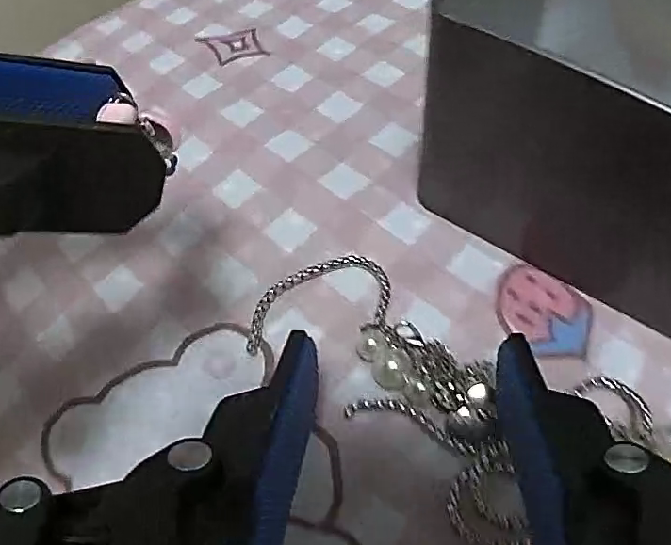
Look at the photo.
| estimated 3D distance, pixel 88,437 to the charm at 116,106 | 8.2 cm |
| estimated 3D distance, the grey metal tin at 670,232 to pixel 40,206 | 12.4 cm |
| estimated 3D distance, pixel 61,391 to pixel 237,219 | 7.1 cm |
